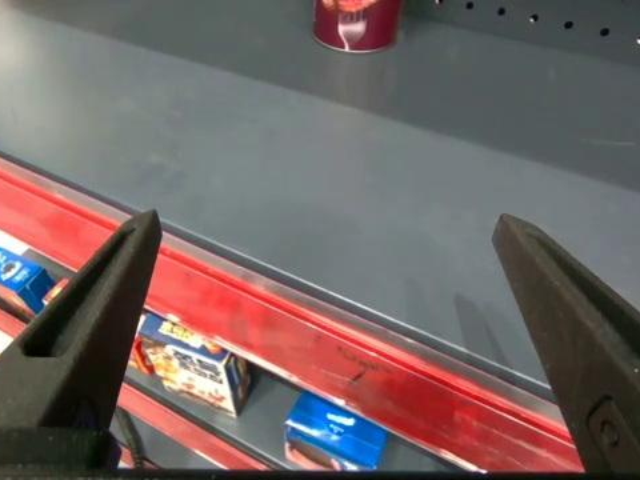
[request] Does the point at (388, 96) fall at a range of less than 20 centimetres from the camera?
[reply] No
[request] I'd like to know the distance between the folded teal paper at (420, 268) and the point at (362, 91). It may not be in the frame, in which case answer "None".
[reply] None
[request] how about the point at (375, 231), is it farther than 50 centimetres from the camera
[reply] No
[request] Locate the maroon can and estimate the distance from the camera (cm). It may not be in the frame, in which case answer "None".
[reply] (358, 20), 29.9 centimetres
